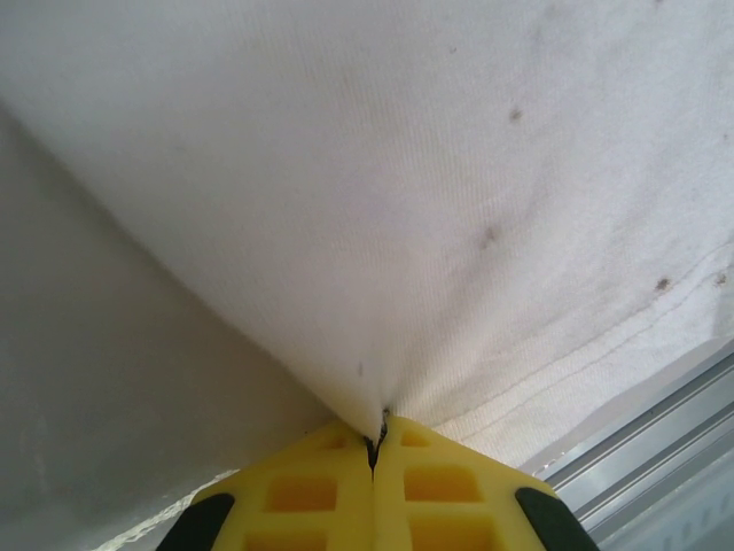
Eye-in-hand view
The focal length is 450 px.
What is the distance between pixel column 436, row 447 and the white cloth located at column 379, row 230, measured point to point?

approximately 4.1 centimeters

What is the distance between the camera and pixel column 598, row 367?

approximately 12.5 centimeters

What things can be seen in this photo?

Yellow gripper fingers, white cloth, grey surface, metal rail

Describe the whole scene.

A yellow two-fingered gripper at the bottom of the view is pinching a piece of white fabric with small dark spots and a stitched hem. A plain grey surface lies to the left, and a silvery metal rail runs along the lower right.

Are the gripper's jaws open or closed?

Closed, or nearly so

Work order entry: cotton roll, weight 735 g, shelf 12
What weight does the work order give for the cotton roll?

735 g

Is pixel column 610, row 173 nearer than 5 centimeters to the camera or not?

no

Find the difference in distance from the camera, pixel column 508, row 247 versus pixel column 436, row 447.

approximately 2.5 centimeters

